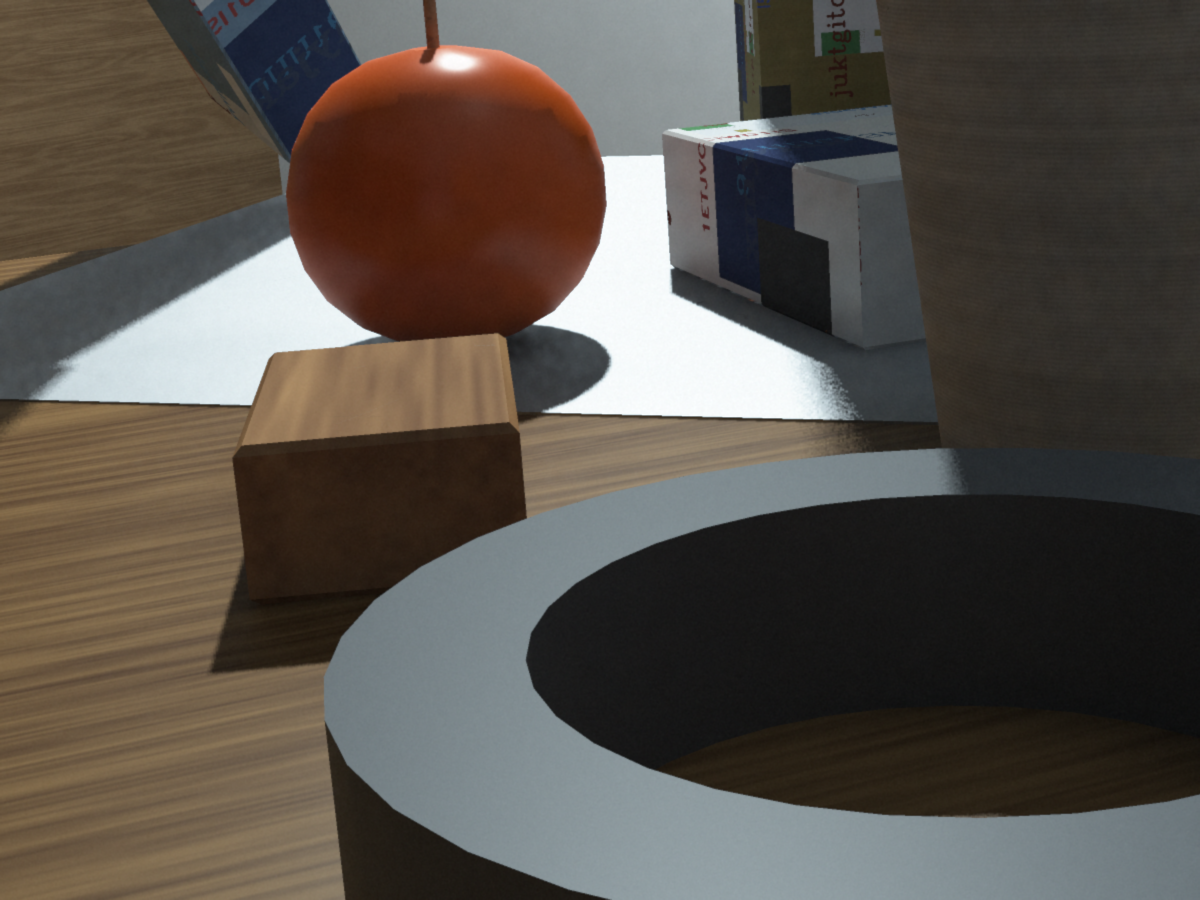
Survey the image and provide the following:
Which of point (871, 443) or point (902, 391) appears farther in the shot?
point (902, 391)

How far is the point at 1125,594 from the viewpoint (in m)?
0.211

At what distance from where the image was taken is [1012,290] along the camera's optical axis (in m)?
0.273

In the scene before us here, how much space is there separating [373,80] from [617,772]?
25.6cm

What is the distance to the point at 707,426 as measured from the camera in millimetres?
340

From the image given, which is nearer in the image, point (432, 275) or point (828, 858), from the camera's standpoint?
point (828, 858)

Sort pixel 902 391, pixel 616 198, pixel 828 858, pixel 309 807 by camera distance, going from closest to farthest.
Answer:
pixel 828 858 → pixel 309 807 → pixel 902 391 → pixel 616 198

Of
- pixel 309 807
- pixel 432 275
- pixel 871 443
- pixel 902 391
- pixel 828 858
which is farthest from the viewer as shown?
pixel 432 275

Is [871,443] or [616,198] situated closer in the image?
[871,443]

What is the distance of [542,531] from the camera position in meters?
0.213

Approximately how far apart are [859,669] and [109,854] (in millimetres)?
80

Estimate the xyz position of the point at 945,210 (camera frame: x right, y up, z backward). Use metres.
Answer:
(0.047, 0.033, -0.278)

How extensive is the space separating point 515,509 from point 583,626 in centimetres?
7.0

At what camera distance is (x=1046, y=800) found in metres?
0.198

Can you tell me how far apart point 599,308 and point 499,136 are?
66 millimetres

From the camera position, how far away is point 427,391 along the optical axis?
285 mm

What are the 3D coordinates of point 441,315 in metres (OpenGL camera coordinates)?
(-0.030, 0.026, -0.389)

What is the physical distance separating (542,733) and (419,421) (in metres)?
0.111

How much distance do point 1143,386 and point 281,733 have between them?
0.398ft

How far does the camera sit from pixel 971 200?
273 mm

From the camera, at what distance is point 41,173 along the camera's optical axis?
4153mm

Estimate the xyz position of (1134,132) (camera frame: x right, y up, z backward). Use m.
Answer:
(0.067, 0.040, -0.256)

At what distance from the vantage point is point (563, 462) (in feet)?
1.066
